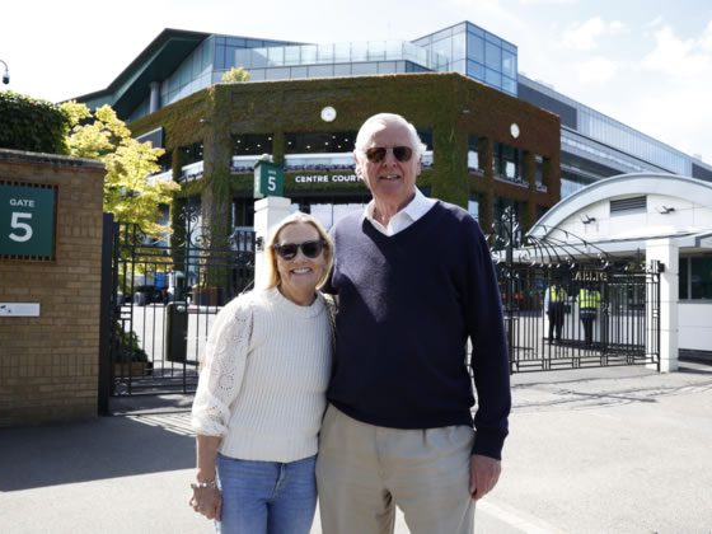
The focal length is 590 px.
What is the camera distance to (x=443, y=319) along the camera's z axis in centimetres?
216

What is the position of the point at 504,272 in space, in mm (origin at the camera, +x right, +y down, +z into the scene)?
(2736, 106, 10868)

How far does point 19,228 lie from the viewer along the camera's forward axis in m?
6.43

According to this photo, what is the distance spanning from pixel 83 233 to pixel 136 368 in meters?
3.55

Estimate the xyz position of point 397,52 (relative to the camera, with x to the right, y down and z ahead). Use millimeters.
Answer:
(2699, -13955, 38509)

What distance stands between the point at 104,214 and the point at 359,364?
5.95 meters

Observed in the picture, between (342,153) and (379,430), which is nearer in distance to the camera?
(379,430)

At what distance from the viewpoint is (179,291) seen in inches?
1158

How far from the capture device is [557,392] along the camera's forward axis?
30.4 ft

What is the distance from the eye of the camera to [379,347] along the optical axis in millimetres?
2147

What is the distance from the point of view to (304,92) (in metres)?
31.4

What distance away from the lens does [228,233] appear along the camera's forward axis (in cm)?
3139

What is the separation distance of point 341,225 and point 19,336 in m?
5.37

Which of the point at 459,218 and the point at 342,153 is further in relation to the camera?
the point at 342,153

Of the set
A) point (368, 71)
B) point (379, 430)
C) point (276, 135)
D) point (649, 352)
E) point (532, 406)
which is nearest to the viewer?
point (379, 430)

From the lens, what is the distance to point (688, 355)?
47.0ft

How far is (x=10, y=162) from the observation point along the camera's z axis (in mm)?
6434

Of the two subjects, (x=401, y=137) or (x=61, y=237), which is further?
(x=61, y=237)

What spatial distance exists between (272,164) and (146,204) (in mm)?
5115

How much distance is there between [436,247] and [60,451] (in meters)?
4.81

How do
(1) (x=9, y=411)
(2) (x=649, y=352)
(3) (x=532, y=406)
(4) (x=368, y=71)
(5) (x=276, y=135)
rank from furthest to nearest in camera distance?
1. (4) (x=368, y=71)
2. (5) (x=276, y=135)
3. (2) (x=649, y=352)
4. (3) (x=532, y=406)
5. (1) (x=9, y=411)

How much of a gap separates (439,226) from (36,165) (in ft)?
19.2

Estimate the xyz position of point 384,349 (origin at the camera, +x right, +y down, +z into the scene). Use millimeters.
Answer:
(104, 296, 2139)
